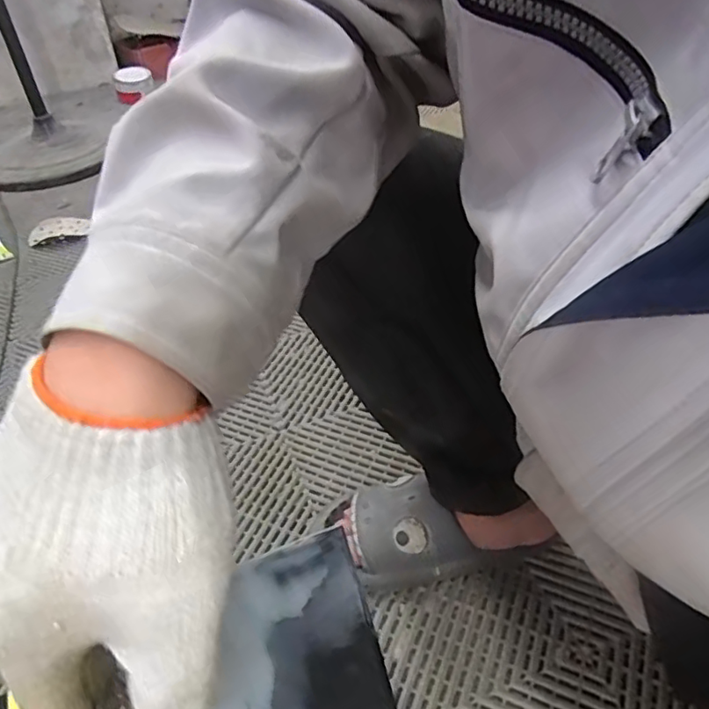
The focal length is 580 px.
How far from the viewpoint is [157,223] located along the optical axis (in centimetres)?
19.7

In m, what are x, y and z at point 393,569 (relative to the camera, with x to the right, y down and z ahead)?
(0.039, 0.226, 0.622)

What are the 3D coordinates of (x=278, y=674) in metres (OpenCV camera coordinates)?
(-0.034, 0.141, 0.259)

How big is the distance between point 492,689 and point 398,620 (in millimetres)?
106

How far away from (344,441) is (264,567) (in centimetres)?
51.2

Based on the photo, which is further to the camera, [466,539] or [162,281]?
[466,539]

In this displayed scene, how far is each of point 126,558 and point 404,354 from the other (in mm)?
333

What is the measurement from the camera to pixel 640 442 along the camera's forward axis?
183 mm

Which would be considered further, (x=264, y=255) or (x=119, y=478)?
(x=264, y=255)

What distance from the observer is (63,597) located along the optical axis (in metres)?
0.175

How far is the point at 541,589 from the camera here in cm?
63.2

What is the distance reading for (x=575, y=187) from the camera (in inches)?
8.13

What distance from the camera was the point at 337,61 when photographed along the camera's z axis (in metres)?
0.237

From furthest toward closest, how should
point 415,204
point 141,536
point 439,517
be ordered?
point 439,517
point 415,204
point 141,536

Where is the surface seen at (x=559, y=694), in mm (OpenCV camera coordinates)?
(187, 313, 556)

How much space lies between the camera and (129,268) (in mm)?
189

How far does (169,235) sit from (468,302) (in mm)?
335

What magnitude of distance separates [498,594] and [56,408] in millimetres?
568

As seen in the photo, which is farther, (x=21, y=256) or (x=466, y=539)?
(x=21, y=256)

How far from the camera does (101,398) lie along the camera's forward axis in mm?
179

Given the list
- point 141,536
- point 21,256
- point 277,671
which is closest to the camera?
point 141,536

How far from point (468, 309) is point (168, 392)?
0.348 metres

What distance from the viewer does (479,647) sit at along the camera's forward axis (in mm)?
593
